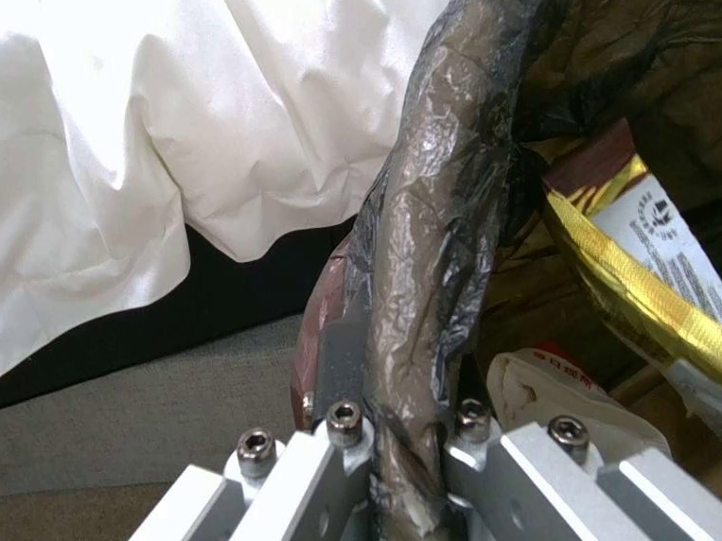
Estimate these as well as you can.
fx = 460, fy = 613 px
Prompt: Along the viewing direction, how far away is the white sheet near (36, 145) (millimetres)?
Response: 258 millimetres.

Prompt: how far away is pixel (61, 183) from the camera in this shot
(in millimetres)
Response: 275 millimetres.

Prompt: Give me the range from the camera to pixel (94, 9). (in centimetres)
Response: 23.5 centimetres.

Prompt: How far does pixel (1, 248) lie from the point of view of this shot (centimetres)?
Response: 27.7 centimetres.

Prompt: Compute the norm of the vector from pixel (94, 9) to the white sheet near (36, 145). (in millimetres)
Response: 72 millimetres.

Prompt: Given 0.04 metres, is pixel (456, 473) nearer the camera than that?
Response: No.

